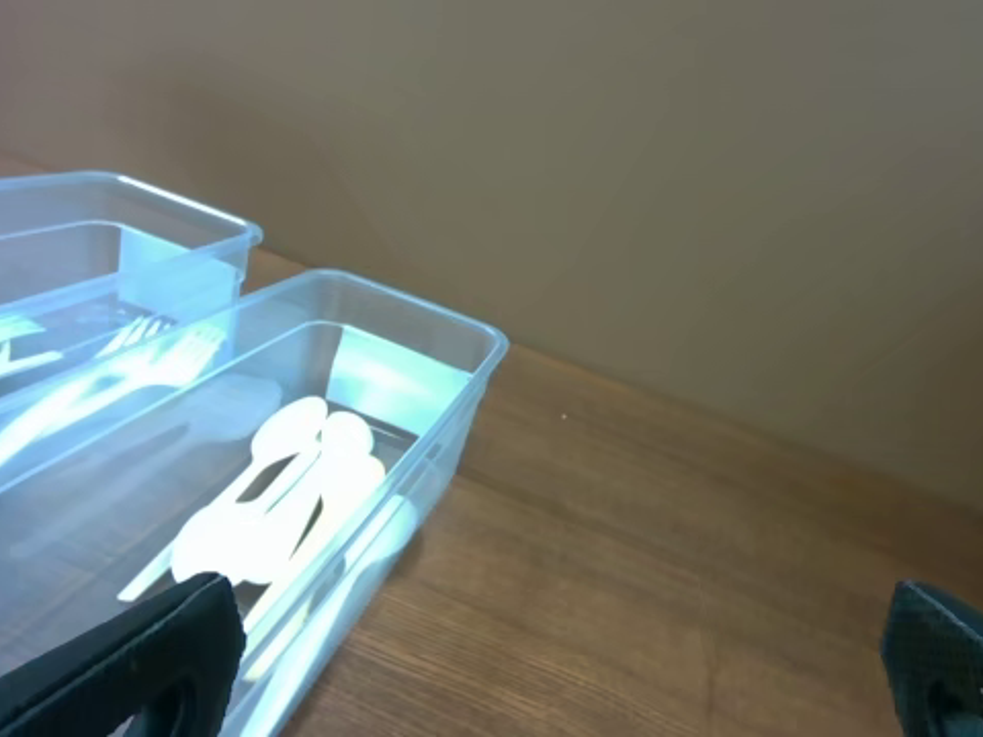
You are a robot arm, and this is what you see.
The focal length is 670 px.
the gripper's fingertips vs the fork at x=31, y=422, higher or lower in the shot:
lower
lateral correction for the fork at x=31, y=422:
left
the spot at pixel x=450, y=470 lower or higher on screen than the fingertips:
higher
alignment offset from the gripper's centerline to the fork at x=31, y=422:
27.8 centimeters to the left and 9.9 centimeters down
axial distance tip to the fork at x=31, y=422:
22.7 centimeters
